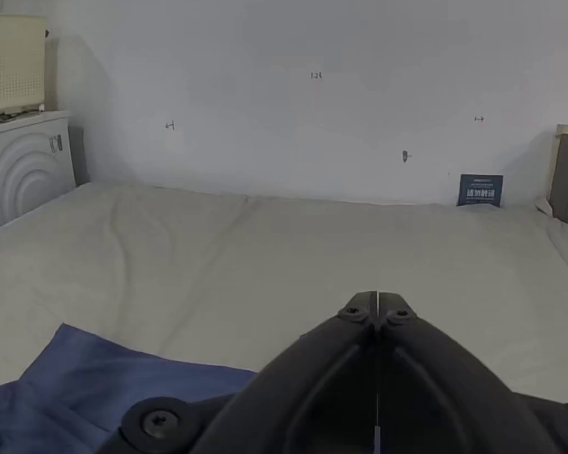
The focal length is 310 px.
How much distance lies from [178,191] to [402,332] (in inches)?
50.45

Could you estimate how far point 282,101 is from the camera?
3.624 ft

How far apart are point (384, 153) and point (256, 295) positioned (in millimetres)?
717

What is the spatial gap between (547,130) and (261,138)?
1130 mm

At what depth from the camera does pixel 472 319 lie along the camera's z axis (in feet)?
1.657

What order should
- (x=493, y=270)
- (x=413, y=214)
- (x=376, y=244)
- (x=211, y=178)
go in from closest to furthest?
(x=493, y=270), (x=376, y=244), (x=413, y=214), (x=211, y=178)

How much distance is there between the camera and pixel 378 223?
3.097 feet

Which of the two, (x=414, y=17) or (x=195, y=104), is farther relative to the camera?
(x=195, y=104)

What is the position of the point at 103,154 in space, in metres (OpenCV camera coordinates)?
(-0.956, -0.313, 1.468)

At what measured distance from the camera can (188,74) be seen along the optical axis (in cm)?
117.0

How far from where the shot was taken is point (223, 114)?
3.910 ft

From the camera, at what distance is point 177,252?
2.696 ft

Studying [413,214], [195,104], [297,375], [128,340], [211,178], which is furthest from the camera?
[211,178]

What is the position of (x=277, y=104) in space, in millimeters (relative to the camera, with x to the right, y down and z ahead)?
(-36, -446, 1114)

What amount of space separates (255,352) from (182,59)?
1.139 m

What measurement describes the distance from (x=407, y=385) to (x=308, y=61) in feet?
3.715

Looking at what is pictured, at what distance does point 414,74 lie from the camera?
3.049 feet

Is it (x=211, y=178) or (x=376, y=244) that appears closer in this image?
(x=376, y=244)

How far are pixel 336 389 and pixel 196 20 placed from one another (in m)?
1.360

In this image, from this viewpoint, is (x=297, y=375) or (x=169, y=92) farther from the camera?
(x=169, y=92)

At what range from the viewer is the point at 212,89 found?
3.817ft

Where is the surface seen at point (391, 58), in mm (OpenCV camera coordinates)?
(352, -581, 930)

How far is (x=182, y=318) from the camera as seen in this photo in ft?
1.957
